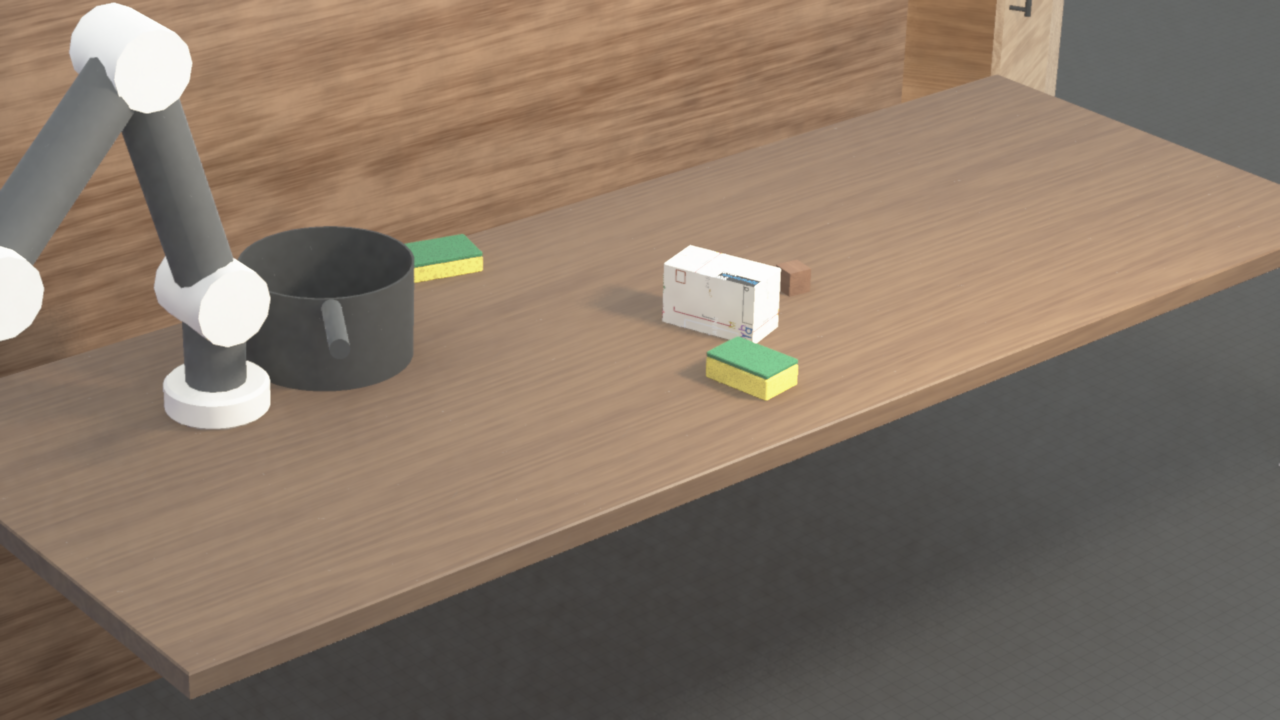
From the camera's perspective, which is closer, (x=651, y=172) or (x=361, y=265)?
(x=361, y=265)

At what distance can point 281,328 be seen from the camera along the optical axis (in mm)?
3091

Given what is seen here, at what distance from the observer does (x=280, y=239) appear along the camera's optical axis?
3224mm

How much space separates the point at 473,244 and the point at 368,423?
0.436 metres

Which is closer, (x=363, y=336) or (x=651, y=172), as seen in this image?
(x=363, y=336)

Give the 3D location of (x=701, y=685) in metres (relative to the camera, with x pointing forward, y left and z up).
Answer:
(3.722, -0.082, -0.434)

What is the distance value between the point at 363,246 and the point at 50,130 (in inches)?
21.64

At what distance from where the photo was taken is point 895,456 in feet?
14.143

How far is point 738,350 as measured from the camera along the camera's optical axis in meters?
3.161

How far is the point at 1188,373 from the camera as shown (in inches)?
180.76

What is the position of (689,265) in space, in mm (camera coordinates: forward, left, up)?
(3261, -58, 110)

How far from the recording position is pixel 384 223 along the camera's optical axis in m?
3.679

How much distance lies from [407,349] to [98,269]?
473 mm

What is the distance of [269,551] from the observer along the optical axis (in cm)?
280.2

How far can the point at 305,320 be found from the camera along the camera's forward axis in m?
3.077

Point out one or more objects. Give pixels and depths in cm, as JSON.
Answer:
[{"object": "box", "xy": [720, 294], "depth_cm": 324.0}]

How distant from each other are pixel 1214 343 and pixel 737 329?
168.0 centimetres

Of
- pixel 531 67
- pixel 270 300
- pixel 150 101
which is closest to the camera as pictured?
pixel 150 101
